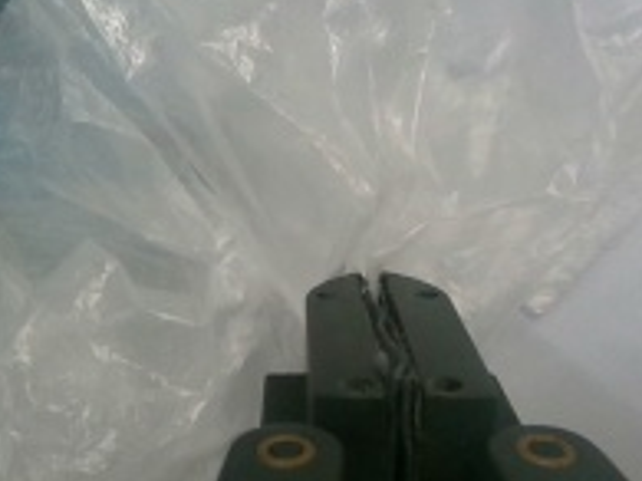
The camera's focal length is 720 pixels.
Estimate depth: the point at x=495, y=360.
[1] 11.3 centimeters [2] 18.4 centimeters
1

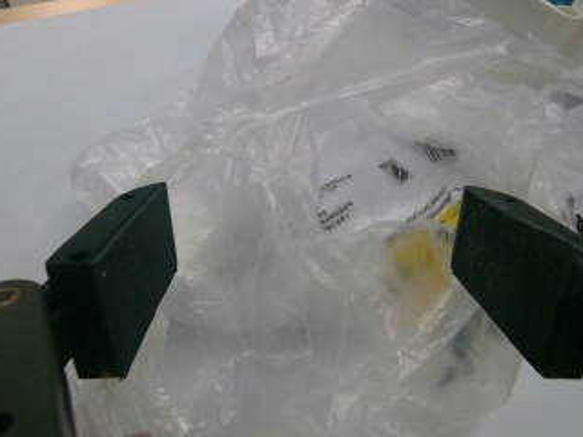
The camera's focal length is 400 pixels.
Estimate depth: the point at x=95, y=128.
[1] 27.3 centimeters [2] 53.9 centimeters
1

